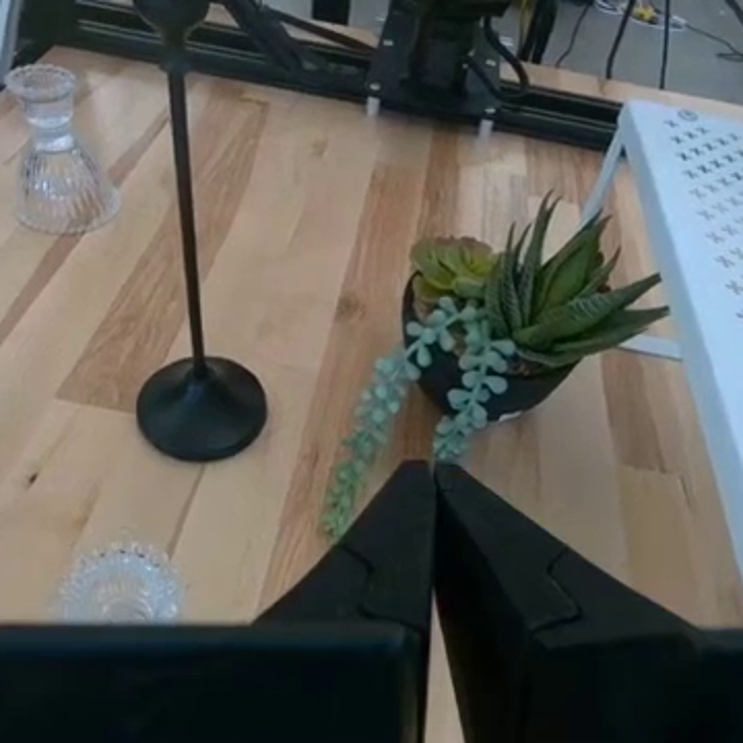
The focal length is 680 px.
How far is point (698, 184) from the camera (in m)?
0.289
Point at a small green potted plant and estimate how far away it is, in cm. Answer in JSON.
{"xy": [512, 312], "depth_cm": 32.2}
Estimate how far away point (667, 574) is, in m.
0.333
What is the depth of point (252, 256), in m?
0.453
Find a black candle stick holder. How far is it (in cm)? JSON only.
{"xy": [199, 399], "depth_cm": 34.6}
